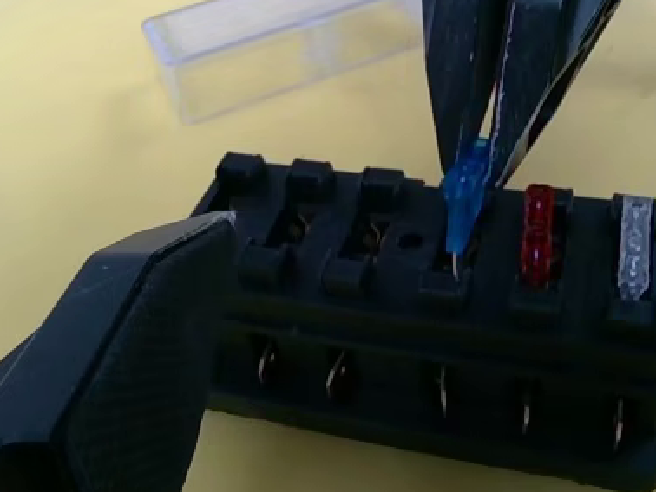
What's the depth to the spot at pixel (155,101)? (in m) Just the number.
0.224
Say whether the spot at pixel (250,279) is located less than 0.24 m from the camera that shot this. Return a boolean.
True
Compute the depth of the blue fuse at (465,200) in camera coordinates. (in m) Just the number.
0.112
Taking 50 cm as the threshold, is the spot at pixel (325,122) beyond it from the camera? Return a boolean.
False
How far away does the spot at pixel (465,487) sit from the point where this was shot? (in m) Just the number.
0.120
